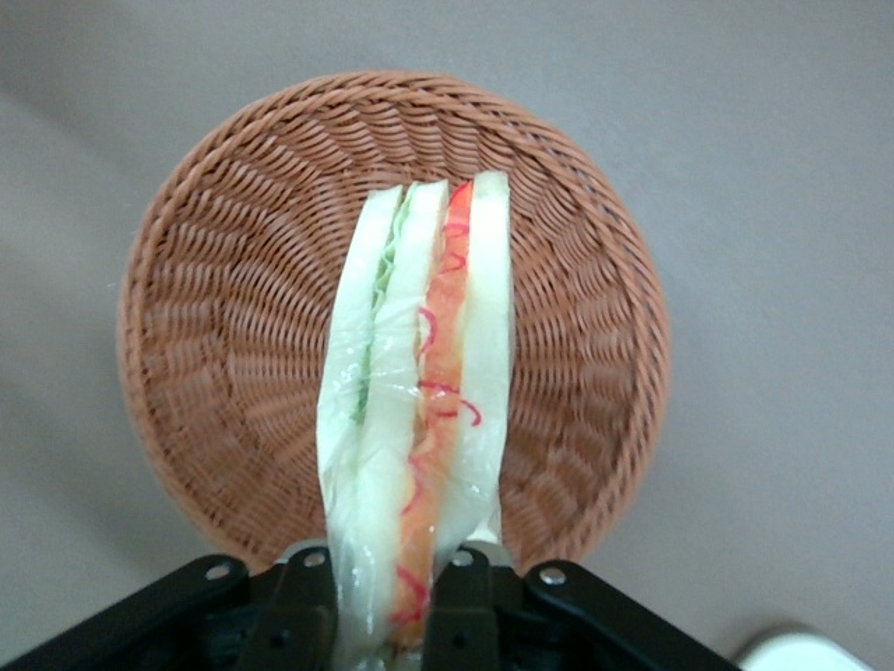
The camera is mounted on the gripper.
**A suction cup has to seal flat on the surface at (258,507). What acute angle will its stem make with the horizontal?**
34 deg

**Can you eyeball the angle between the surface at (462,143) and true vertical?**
31 deg

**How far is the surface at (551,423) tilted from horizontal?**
4 deg

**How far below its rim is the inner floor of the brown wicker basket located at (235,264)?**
0.05 m

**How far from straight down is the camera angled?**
11 deg

